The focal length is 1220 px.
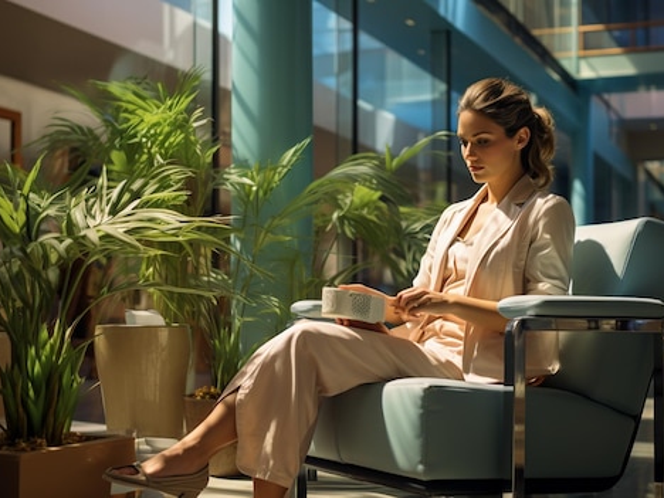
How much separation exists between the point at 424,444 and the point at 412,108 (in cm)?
687

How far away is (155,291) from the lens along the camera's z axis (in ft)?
15.8

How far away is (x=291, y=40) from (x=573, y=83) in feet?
30.5

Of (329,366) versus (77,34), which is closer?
(329,366)

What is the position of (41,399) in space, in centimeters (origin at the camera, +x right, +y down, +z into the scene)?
(-75, 39, 318)

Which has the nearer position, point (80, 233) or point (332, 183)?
point (80, 233)

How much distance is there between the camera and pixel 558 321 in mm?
2827

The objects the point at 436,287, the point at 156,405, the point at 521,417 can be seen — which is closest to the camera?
the point at 521,417

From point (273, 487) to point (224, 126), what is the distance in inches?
168

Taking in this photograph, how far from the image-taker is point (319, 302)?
11.4 ft

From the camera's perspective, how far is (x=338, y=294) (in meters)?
3.04

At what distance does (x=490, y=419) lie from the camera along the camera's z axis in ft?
9.31

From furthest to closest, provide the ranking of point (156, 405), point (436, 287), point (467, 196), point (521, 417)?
point (467, 196), point (156, 405), point (436, 287), point (521, 417)

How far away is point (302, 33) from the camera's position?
5.90 meters

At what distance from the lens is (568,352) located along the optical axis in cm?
307

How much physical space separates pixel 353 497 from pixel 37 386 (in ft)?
4.65

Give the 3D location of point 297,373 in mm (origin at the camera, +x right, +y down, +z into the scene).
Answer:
(-83, 300, 2939)

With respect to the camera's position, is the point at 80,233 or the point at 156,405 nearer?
the point at 80,233

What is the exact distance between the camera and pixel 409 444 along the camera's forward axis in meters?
2.79

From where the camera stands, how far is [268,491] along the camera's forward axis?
9.44 feet

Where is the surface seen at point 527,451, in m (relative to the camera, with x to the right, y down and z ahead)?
(0.46, 0.48, 2.88)

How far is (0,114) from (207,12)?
1.90 meters

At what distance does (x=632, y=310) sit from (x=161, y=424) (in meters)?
2.34
